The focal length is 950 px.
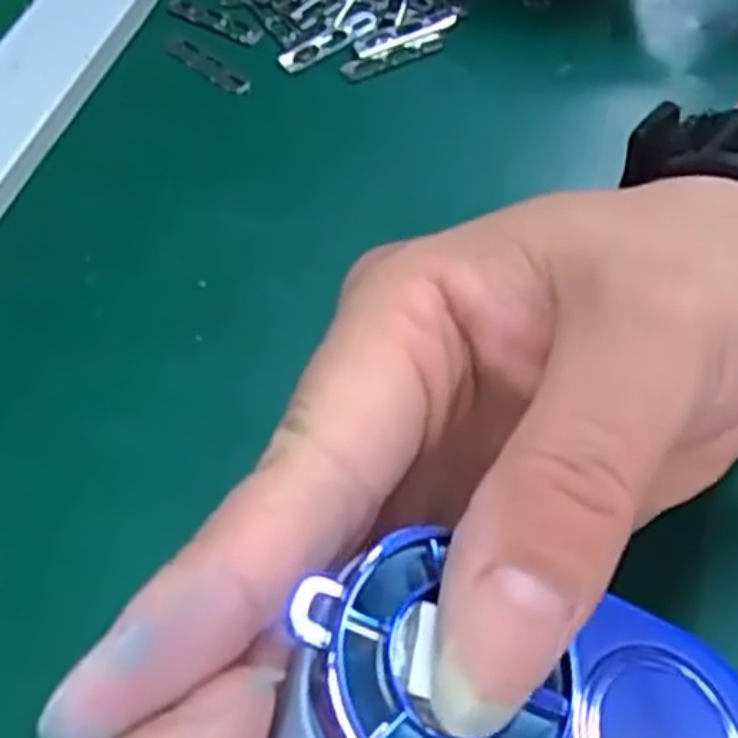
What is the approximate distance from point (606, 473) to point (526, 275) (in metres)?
0.04

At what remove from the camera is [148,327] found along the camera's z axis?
0.30m

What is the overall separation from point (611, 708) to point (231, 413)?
0.17m

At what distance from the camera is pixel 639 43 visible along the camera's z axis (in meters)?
0.37

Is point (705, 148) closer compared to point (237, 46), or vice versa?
point (705, 148)

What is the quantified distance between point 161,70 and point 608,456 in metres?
0.29

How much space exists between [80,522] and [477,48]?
0.738 ft

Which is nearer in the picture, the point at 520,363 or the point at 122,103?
the point at 520,363

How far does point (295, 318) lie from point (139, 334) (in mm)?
48

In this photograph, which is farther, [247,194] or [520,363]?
[247,194]

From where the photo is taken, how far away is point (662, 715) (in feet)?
0.44

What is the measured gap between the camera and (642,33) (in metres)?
0.37

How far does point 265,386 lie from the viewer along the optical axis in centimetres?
29.5

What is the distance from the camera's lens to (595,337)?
137 mm

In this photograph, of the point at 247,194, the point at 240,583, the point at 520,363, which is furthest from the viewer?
the point at 247,194

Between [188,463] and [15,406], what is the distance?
0.06 m

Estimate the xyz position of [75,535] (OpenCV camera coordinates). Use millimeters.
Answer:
(-78, 43, 274)

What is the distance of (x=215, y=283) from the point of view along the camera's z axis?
1.028ft

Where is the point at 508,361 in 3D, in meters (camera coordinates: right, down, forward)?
(0.023, -0.002, 0.157)

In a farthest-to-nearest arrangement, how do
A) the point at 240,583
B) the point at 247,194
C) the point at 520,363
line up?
the point at 247,194
the point at 520,363
the point at 240,583

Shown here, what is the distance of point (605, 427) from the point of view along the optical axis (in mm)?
131

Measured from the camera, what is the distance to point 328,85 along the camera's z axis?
0.36m

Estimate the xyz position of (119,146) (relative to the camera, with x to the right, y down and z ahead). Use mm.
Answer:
(-89, -80, 340)
